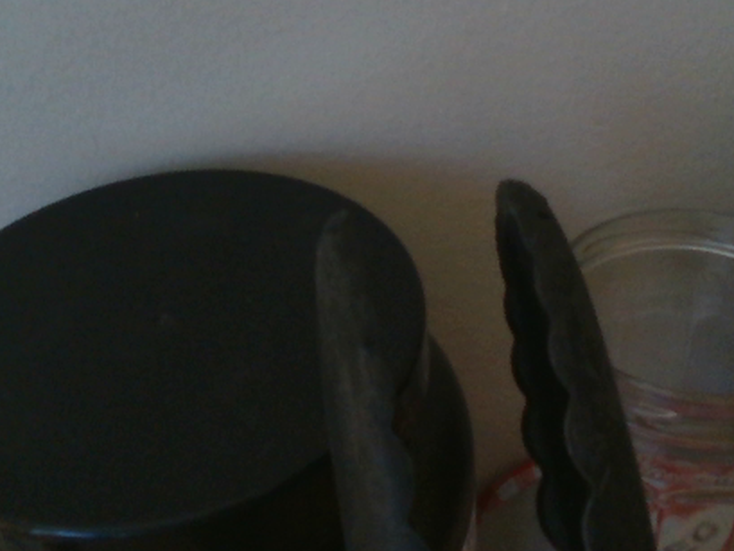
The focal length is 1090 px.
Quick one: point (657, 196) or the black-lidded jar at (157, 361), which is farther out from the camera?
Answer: Point (657, 196) lies farther out.
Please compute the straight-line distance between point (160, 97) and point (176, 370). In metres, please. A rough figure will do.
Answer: Straight line: 0.08 m.
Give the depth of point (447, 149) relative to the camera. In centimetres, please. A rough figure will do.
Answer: I'd say 29 cm.
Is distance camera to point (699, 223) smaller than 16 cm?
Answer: No.
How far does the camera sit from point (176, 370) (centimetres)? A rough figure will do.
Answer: 22 cm, roughly.
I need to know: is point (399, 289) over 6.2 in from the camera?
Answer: Yes.
